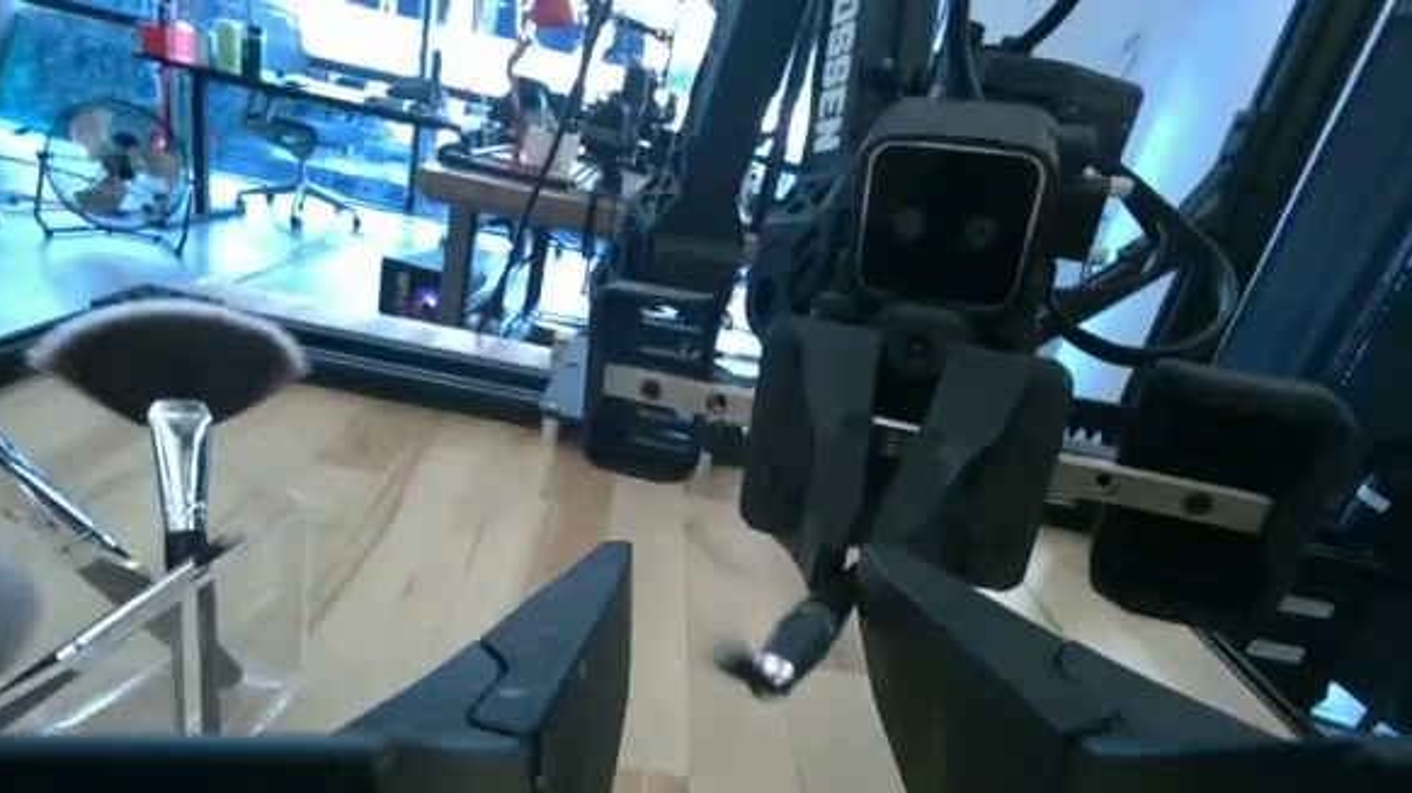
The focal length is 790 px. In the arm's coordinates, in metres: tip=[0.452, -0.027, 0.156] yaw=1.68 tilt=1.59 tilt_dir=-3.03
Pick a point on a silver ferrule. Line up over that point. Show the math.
Silver ferrule: at (175, 415)
Where the gripper would land: below the picture
Gap right in the picture: about -0.172 m
Gap up in the picture: about 0.152 m
Picture right, in the arm's axes = (cos(yaw), sin(yaw)) = (cos(1.68), sin(1.68)) = (-0.109, 0.994)
Picture up, in the arm's axes = (-sin(yaw), cos(yaw)) = (-0.994, -0.109)
Move = gap right * picture right + gap up * picture up = -0.172 * (-0.109, 0.994) + 0.152 * (-0.994, -0.109) = (-0.132, -0.188) m
New position = tip + move = (0.452, -0.027) + (-0.132, -0.188) = (0.320, -0.215) m
Distance to move = sqrt((-0.132)^2 + (-0.188)^2) = 0.230 m
Lined up already (within 0.02 m)? 0.230 >= 0.02, so no
